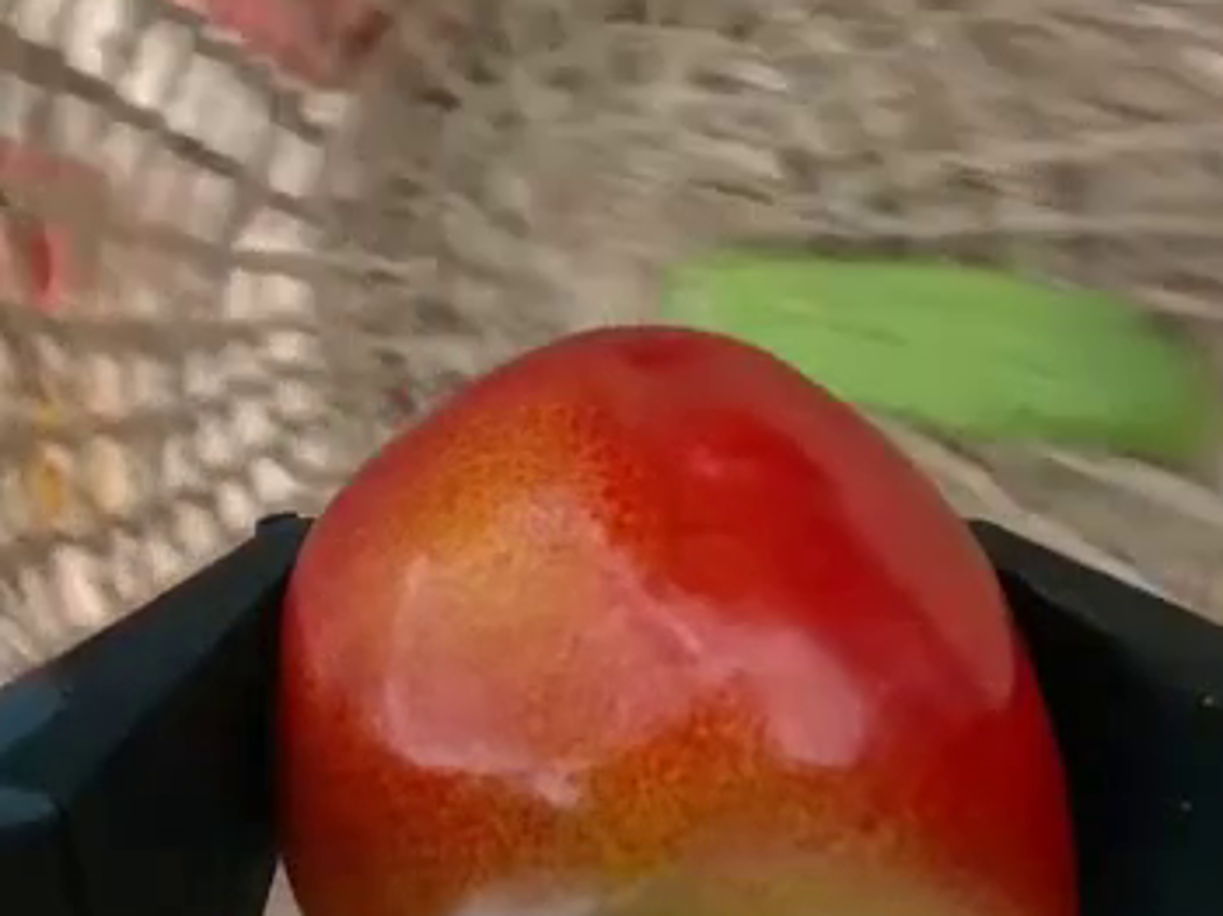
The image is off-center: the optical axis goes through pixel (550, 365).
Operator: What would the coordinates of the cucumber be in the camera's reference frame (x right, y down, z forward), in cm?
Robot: (9.3, -0.6, 26.0)
